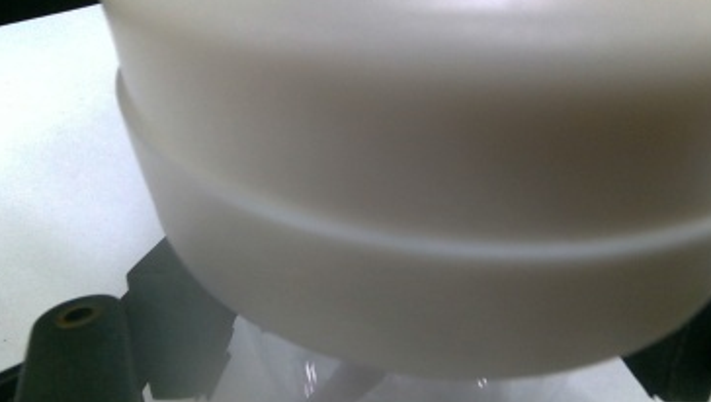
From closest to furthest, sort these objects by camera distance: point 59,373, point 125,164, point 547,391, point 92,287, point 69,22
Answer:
point 59,373
point 547,391
point 92,287
point 125,164
point 69,22

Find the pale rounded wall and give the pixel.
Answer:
[446,198]

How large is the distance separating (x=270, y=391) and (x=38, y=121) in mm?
215

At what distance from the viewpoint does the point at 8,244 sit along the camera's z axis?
16.6 centimetres

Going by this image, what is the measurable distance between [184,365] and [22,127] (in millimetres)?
221

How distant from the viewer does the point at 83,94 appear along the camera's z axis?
0.25m

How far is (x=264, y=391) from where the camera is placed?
109mm

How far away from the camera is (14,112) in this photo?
238 mm

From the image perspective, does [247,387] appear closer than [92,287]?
Yes

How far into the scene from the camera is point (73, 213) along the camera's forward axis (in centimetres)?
18.0

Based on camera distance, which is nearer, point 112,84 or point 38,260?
point 38,260

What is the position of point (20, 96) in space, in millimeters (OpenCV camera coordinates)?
(-196, -61, 252)

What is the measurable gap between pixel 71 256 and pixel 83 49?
0.691 ft

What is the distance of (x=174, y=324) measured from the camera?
73mm

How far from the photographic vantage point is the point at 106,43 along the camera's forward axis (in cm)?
31.2

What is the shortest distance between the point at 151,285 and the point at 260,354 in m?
0.06

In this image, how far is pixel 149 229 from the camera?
0.567 feet

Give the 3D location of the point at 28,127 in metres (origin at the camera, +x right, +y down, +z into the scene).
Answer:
(-0.172, -0.039, 0.227)
